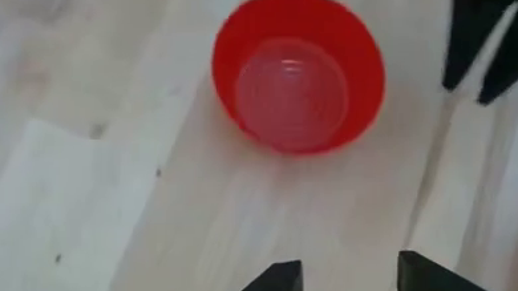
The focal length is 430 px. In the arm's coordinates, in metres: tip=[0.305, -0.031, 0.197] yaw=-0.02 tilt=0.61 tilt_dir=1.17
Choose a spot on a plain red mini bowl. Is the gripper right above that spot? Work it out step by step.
Plain red mini bowl: at (298, 70)
Where the gripper would land: (249, 277)
Offset right in the image ≈ 0.033 m
Offset up in the image ≈ 0.157 m
Image right, in the arm's axes = (cos(yaw), sin(yaw)) = (cos(-0.02), sin(-0.02)) = (1.000, -0.020)
Image up, in the arm's axes = (-sin(yaw), cos(yaw)) = (0.020, 1.000)
Move = offset right × image right + offset up × image up = 0.033 × (1.000, -0.020) + 0.157 × (0.020, 1.000) = (0.036, 0.156) m
Goal = tip + move = (0.305, -0.031) + (0.036, 0.156) = (0.341, 0.125) m
Length of the move = √(0.036² + 0.156²) = 0.160 m
Lined up (within 0.02 m)? 0.160 ≥ 0.02, so no
